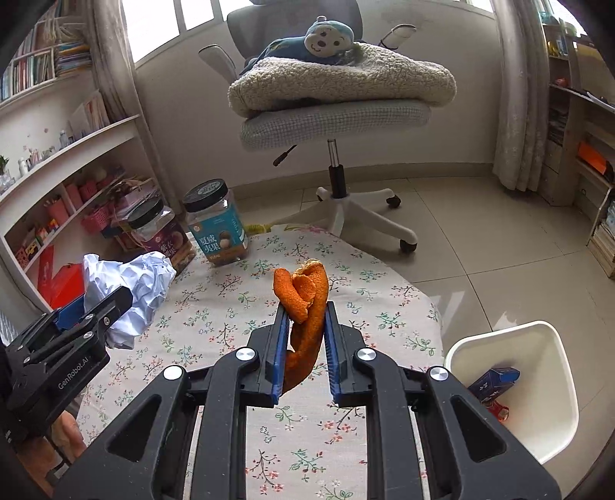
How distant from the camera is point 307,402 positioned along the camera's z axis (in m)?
0.248

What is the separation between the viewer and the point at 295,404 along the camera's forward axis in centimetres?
24.9

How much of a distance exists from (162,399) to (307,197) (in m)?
1.241

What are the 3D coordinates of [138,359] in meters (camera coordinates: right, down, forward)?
(-0.311, 0.200, 0.322)

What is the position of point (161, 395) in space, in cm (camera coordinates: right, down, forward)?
(-4.4, 4.3, 5.1)

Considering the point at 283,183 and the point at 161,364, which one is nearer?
the point at 161,364

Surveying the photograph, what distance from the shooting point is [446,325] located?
546 millimetres

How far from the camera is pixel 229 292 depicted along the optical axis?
16.26 inches

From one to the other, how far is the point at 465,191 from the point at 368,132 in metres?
0.911

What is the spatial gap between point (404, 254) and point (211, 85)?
1235mm

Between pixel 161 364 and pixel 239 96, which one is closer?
pixel 161 364

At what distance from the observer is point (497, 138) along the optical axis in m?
0.902

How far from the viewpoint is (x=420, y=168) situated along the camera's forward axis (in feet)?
3.899

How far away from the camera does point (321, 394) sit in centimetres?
25.3

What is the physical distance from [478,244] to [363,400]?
0.938m

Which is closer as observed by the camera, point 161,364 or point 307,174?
point 161,364

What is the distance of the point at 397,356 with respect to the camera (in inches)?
10.66

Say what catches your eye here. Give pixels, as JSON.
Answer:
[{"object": "white trash bin", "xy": [553, 384]}, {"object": "blue carton", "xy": [496, 381]}]
